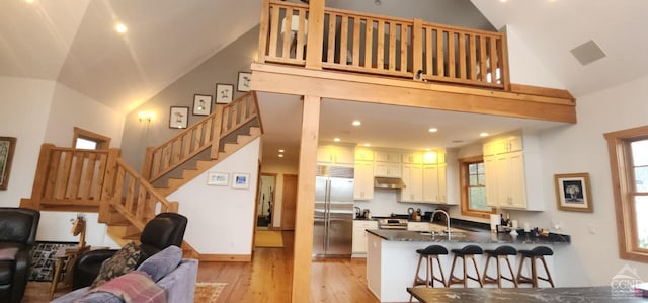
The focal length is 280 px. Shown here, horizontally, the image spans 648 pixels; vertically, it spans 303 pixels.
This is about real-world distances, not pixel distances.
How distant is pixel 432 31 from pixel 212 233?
197 inches

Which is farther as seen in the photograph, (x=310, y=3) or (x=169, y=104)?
(x=169, y=104)

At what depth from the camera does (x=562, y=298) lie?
65.9 inches

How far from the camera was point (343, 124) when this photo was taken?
445cm

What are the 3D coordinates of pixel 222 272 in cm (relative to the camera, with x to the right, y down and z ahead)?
(-162, 192, 452)

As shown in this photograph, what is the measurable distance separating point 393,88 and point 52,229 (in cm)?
515

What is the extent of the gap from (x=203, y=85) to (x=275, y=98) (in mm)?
4307

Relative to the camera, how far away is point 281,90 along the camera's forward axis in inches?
125

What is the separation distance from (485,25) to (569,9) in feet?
7.30

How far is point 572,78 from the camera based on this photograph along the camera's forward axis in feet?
12.3

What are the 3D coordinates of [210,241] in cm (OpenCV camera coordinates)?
(-209, 166, 521)

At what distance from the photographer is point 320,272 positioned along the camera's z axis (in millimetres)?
4793

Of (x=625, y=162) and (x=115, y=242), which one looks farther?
(x=115, y=242)

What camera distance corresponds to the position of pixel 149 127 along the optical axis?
649 cm

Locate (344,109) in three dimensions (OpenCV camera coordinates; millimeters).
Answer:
(272, -544, 3717)

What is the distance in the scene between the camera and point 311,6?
3.36 meters

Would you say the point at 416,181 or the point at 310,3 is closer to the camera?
the point at 310,3

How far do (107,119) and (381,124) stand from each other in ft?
17.9

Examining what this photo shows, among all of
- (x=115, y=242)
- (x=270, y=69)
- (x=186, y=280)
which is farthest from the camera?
(x=115, y=242)

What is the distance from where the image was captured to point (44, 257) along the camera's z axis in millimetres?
3902

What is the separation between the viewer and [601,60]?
3340 mm

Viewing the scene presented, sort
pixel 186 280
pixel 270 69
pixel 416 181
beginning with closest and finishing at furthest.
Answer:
pixel 186 280, pixel 270 69, pixel 416 181

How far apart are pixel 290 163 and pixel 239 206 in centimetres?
460
